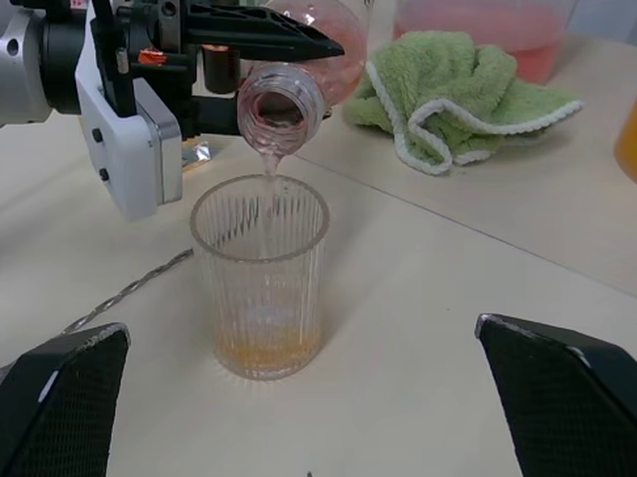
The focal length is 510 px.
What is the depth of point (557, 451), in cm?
7.8
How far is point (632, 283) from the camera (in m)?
0.33
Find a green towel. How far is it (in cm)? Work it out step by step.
Location: (451, 98)
Edges: (374, 54), (510, 143)
Span in the image = √((510 − 374)² + (143 − 54)²) = 163 px
Real span ≈ 13.7 cm
Distance = focal length × real span / span in the image = 510 × 13.7 / 163 = 42.9 cm
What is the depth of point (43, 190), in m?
0.42
